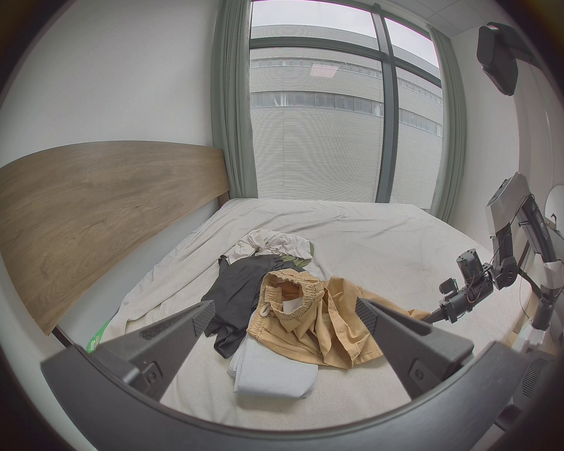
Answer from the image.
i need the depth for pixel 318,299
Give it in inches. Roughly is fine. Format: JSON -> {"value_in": 11}
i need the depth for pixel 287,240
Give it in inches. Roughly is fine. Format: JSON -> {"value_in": 25}
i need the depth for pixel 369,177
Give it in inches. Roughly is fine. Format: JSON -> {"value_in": 57}
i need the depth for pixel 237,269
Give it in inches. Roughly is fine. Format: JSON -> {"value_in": 17}
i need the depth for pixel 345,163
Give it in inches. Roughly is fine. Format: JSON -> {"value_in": 55}
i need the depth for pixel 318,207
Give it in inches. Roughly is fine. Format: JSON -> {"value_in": 46}
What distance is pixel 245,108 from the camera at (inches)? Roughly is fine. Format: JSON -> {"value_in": 42}
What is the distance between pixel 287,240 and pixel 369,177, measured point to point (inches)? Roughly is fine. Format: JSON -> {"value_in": 53}
